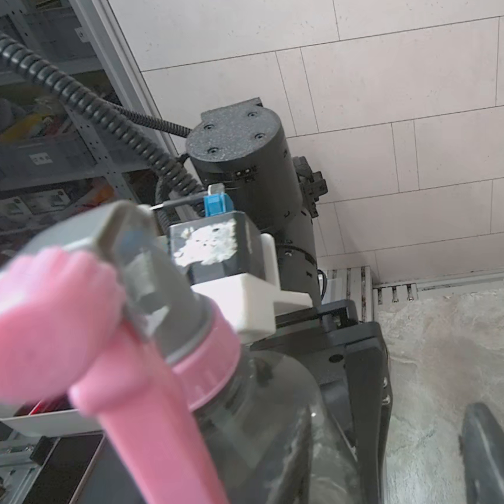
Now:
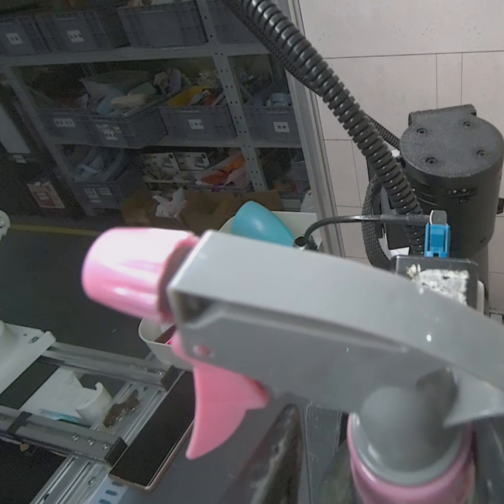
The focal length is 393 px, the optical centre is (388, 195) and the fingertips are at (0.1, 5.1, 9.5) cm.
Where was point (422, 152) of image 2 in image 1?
[206, 145]
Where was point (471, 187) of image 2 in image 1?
[251, 166]
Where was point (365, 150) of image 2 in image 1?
[136, 150]
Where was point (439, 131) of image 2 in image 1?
[225, 125]
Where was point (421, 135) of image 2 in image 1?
[208, 130]
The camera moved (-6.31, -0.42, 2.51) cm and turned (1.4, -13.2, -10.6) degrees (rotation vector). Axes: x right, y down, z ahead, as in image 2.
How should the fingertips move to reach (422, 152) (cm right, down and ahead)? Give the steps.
In image 1: (206, 145)
Lens distortion: small
Without the rotation = (206, 145) rotated by (-1.4, 13.2, 10.6) degrees = (317, 136)
Parallax in x = 317 - 422 = -105 px
Pixels from centre = 317 - 388 = -71 px
Depth = (focal length * move right - pixels from centre * move ahead) / parallax = (393 * (-6.31) - (-71) * 2.51) / (-105) = (-2479.83 - (-178.21)) / (-105) = -2301.62 / (-105) = 21.9 cm
Right of the camera: about 1.9 cm
Down from the camera: about -2.2 cm
From the fingertips = (right, down, depth) - fingertips = (1.9, -2.2, 21.9) - (0.1, 5.1, 9.5) = (1.8, -7.3, 12.4) cm
Would the fingertips close on that exact spot? no
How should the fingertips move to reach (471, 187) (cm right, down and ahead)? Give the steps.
In image 1: (251, 166)
Lens distortion: small
Without the rotation = (251, 166) rotated by (-1.4, 13.2, 10.6) degrees = (353, 161)
Parallax in x = 353 - 471 = -118 px
Pixels from centre = 353 - 388 = -35 px
Depth = (focal length * move right - pixels from centre * move ahead) / parallax = (393 * (-6.31) - (-35) * 2.51) / (-118) = (-2479.83 - (-87.85)) / (-118) = -2391.98 / (-118) = 20.3 cm
Right of the camera = (x - centre x) * depth / focal length = (471 - 388) * 20.3 / 393 = 4.3 cm
Down from the camera = (y - centre y) * depth / focal length = (187 - 195) * 20.3 / 393 = -0.4 cm
From the fingertips = (right, down, depth) - fingertips = (4.3, -0.4, 20.3) - (0.1, 5.1, 9.5) = (4.2, -5.5, 10.8) cm
Would the fingertips close on that exact spot? no
